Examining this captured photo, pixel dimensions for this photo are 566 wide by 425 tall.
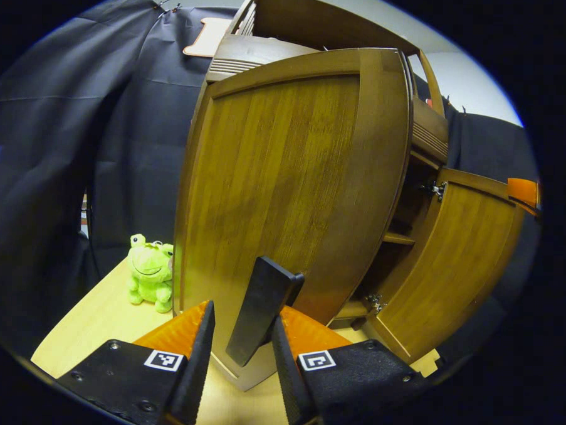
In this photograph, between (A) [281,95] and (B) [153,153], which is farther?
(B) [153,153]

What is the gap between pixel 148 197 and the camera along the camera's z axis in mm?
633

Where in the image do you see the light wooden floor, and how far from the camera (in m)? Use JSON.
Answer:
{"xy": [98, 322], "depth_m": 0.277}

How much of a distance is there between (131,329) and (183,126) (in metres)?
0.791

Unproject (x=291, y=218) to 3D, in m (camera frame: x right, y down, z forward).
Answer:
(0.006, 0.004, 0.130)

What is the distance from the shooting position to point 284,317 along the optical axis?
96 mm

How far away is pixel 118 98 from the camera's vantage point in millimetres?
402

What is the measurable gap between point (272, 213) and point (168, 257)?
1.500ft

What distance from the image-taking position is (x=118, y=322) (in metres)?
0.322

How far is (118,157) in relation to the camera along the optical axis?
49.4 centimetres

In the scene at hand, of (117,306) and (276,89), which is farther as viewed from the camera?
(117,306)

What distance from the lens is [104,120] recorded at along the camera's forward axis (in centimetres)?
39.4

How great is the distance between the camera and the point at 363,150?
8.9 cm

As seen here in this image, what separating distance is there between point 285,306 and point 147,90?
0.828m

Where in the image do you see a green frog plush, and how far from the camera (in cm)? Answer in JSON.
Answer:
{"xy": [151, 272], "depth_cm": 41.6}

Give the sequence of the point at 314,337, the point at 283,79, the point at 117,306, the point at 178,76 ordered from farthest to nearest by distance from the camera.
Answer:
the point at 178,76
the point at 117,306
the point at 283,79
the point at 314,337

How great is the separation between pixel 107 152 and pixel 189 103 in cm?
37.3

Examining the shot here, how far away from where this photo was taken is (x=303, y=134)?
11.1cm

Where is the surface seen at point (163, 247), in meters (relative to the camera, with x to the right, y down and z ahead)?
(-0.322, 0.110, 0.471)
